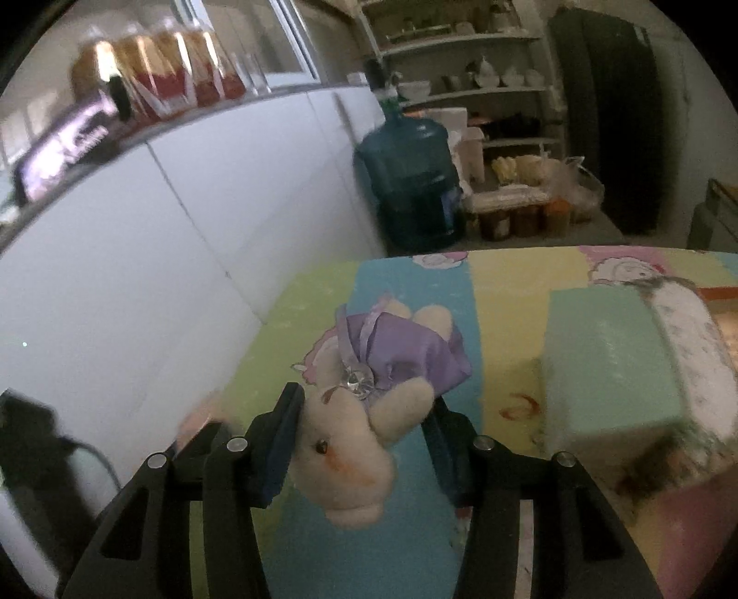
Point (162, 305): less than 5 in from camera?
no
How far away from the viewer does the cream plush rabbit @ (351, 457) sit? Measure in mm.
88 mm
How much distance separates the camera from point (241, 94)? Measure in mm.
301 mm
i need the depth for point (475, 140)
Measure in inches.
37.0 in
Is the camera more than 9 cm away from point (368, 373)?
yes
